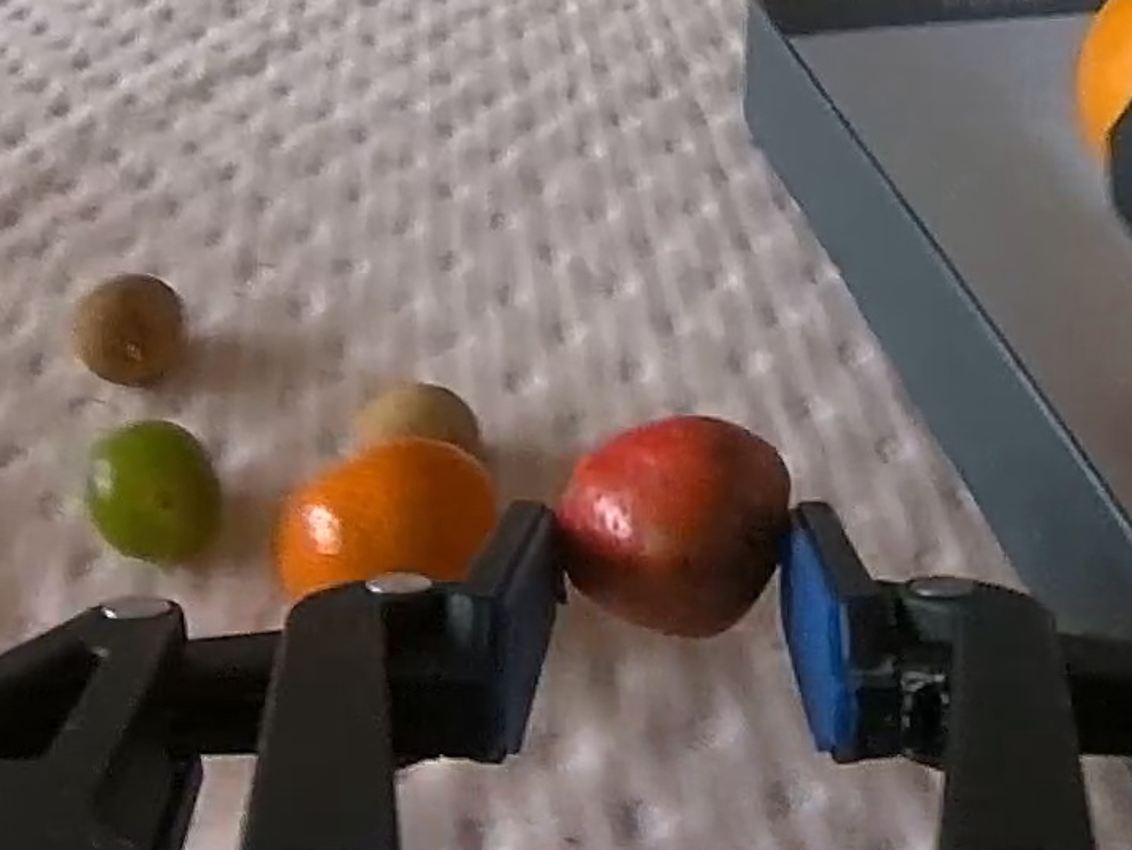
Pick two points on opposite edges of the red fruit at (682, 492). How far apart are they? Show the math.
Physical size ~ 2.7 cm
Edge pixels: (631, 621), (712, 420)
Size in the image = sqrt((712 - 631)**2 + (621 - 420)**2) = 217 px
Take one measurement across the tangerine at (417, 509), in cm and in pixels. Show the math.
Physical size ~ 3.8 cm
Edge pixels: (275, 527), (497, 500)
Size in the image = sqrt((497 - 275)**2 + (527 - 500)**2) = 224 px
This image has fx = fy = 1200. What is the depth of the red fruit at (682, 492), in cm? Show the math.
Distance = focal length * physical size / size in the image = 1200 * 2.7 / 217 = 14.9 cm
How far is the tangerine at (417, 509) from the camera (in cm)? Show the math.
Distance = focal length * physical size / size in the image = 1200 * 3.8 / 224 = 20.4 cm
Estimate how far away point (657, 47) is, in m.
0.39
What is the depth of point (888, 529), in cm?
22.8
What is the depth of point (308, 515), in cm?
18.8
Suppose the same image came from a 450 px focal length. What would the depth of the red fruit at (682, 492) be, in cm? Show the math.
Distance = focal length * physical size / size in the image = 450 * 2.7 / 217 = 5.6 cm
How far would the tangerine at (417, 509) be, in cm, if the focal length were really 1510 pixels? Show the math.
Distance = focal length * physical size / size in the image = 1510 * 3.8 / 224 = 25.6 cm
